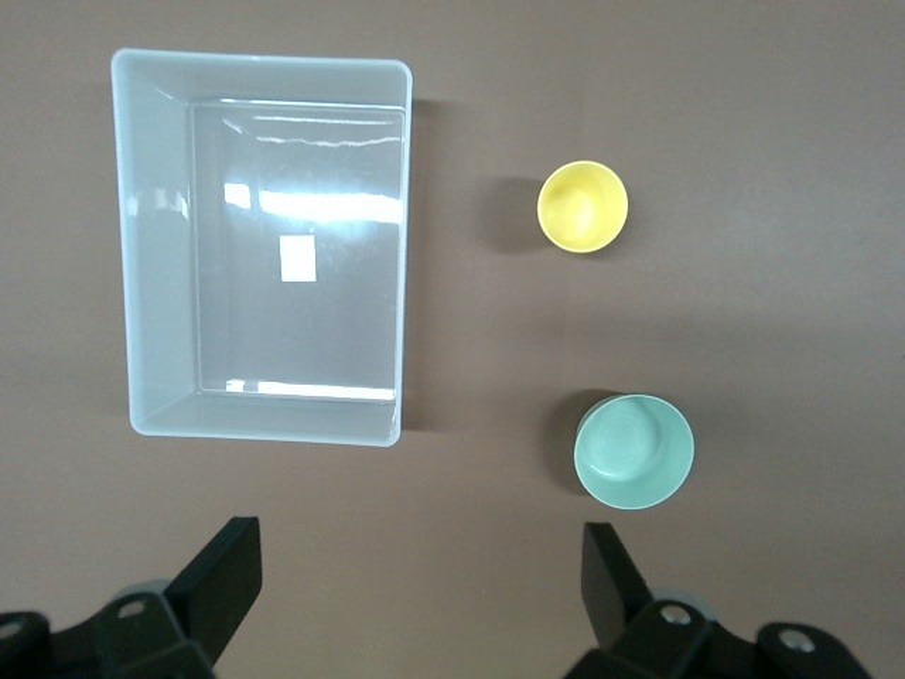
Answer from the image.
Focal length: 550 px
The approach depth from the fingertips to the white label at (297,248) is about 402 millimetres.
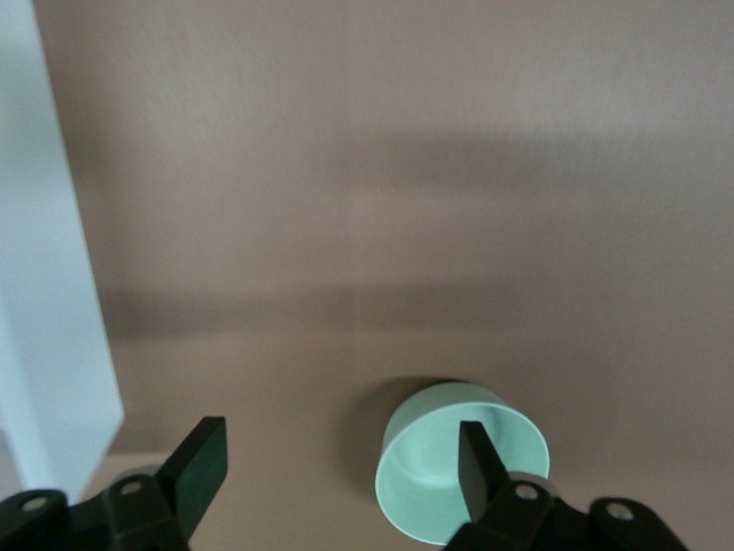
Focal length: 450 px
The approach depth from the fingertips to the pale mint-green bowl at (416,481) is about 173 millimetres.
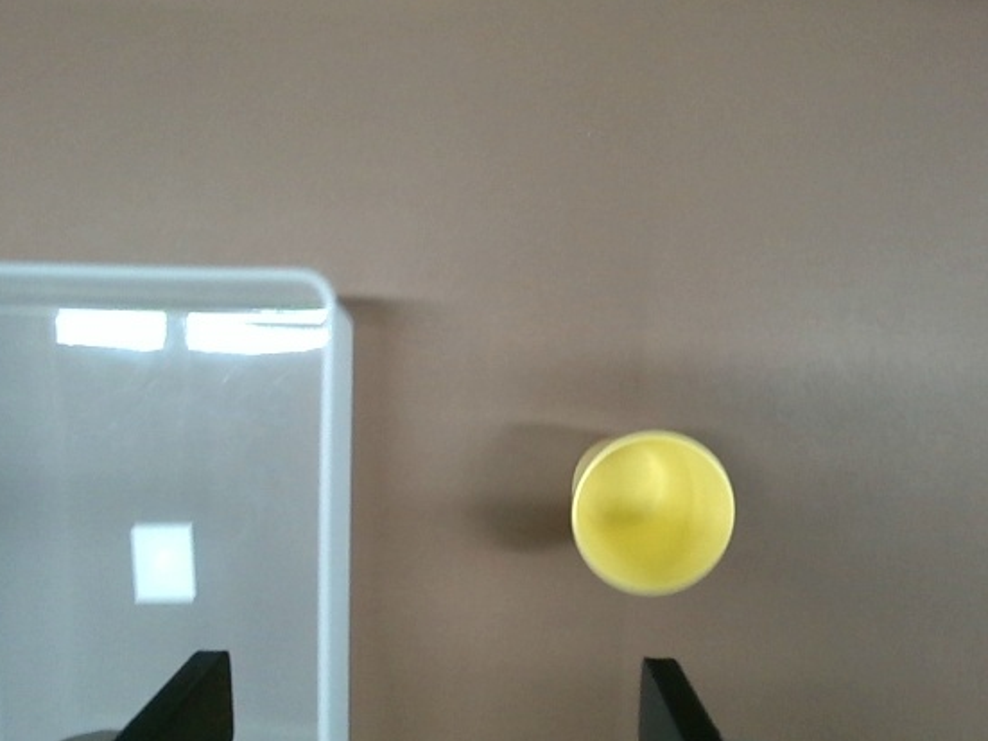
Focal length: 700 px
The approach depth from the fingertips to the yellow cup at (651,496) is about 242 millimetres.
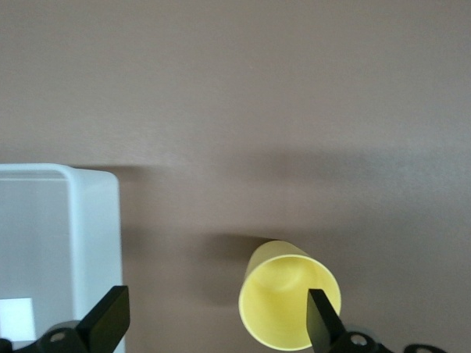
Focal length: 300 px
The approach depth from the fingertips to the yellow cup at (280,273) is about 140 millimetres.
